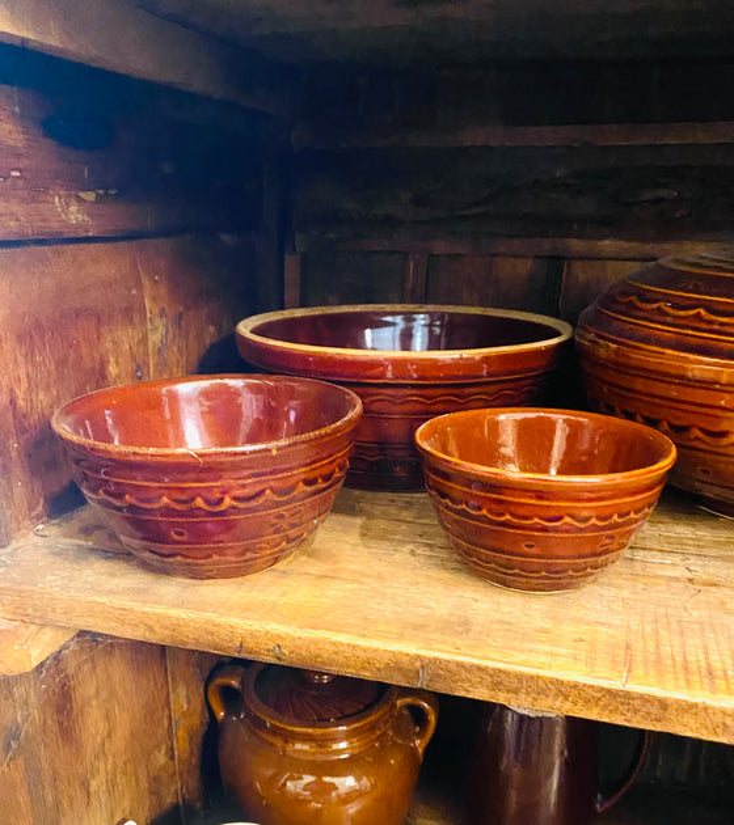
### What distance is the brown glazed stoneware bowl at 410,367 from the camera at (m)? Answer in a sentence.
Looking through the camera, the brown glazed stoneware bowl at 410,367 is about 0.797 m away.

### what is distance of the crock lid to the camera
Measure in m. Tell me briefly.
The depth of the crock lid is 0.881 m.

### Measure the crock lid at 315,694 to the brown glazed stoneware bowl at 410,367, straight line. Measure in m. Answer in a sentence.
The estimated distance from the brown glazed stoneware bowl at 410,367 to the crock lid at 315,694 is 0.268 m.

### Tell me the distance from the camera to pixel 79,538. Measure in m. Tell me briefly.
The photo places pixel 79,538 at a depth of 0.781 m.

